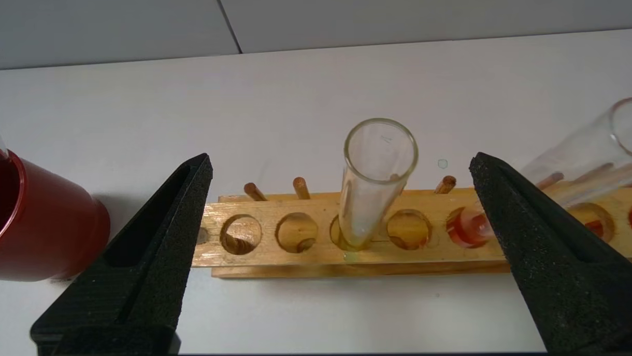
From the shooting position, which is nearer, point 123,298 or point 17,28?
point 123,298

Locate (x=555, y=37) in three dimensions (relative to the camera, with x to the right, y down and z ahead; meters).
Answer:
(0.230, -0.135, 0.316)

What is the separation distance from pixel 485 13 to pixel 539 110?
0.098 m

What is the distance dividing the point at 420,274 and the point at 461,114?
0.145 meters

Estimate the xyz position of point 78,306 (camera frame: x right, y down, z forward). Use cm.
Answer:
(-4.8, 2.6, 6.7)

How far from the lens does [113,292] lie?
6.9 centimetres

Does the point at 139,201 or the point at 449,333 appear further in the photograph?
the point at 139,201

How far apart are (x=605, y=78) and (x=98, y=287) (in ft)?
1.296

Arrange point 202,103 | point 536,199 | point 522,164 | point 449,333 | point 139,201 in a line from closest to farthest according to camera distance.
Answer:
point 536,199 → point 449,333 → point 522,164 → point 139,201 → point 202,103

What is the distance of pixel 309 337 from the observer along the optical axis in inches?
9.49

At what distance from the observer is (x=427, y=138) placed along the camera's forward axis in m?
0.289

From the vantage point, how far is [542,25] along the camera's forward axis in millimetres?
307

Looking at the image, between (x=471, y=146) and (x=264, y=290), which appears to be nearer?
(x=264, y=290)

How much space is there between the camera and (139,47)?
33.3 centimetres

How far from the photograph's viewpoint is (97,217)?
26.3 cm

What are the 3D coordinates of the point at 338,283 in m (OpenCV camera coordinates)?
(0.017, 0.079, 0.253)

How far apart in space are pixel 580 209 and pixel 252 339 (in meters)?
0.223

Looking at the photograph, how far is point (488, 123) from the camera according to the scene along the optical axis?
28.9cm

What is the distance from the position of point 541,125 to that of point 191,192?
0.300m

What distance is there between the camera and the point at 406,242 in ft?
0.585

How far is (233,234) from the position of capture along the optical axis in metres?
0.193

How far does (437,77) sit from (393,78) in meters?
0.041

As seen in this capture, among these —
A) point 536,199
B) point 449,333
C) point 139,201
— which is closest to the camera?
point 536,199
